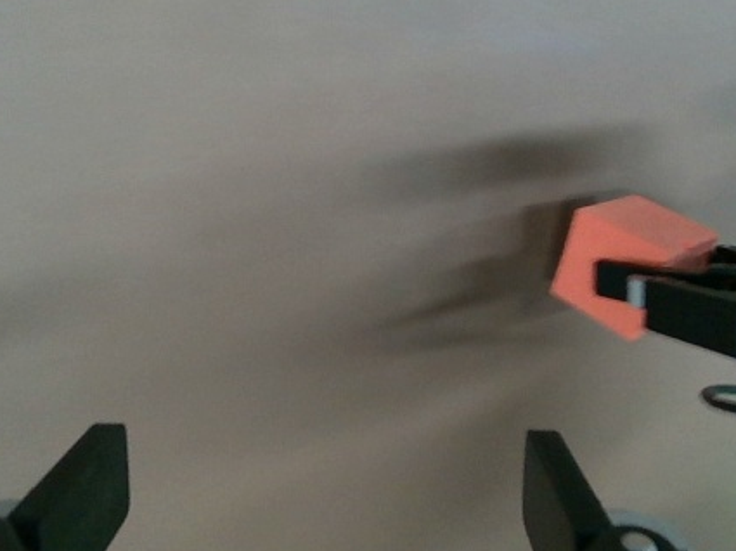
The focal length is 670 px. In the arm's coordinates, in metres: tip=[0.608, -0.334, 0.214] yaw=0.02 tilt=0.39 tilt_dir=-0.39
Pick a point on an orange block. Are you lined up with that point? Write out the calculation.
Orange block: pixel (631, 227)
Spot straight below the gripper: (208, 243)
Offset right in the image ≈ 0.224 m
Offset up in the image ≈ 0.001 m
Image right, in the arm's axes = (cos(yaw), sin(yaw)) = (cos(0.02), sin(0.02)) = (1.000, 0.020)
Image up, in the arm's axes = (-sin(yaw), cos(yaw)) = (-0.020, 1.000)
Move = offset right · image right + offset up · image up = 0.224 · (1.000, 0.020) + 0.001 · (-0.020, 1.000) = (0.224, 0.005) m
Goal = tip + move = (0.608, -0.334) + (0.224, 0.005) = (0.832, -0.329) m
Length of the move = √(0.224² + 0.005²) = 0.224 m
Lined up (within 0.02 m)? 0.224 ≥ 0.02, so no
